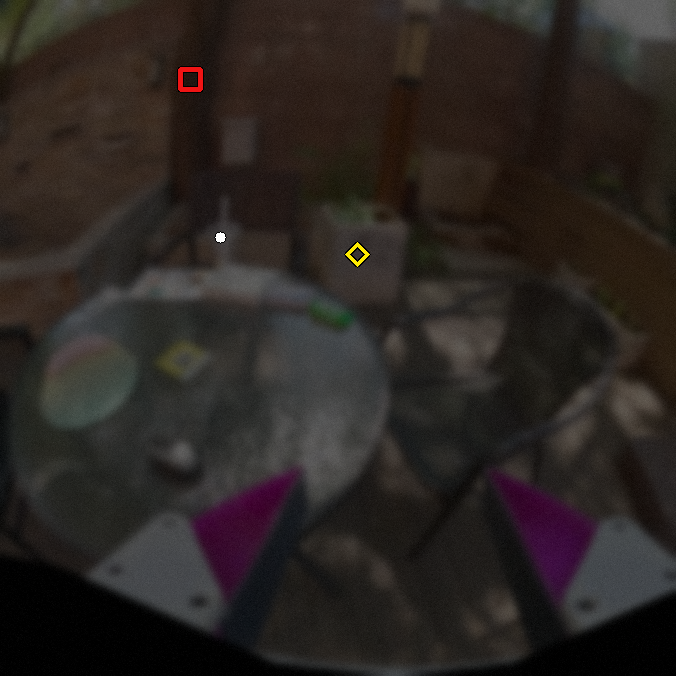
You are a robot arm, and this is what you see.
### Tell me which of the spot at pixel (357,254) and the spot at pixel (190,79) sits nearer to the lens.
the spot at pixel (357,254)

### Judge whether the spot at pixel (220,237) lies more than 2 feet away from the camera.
yes

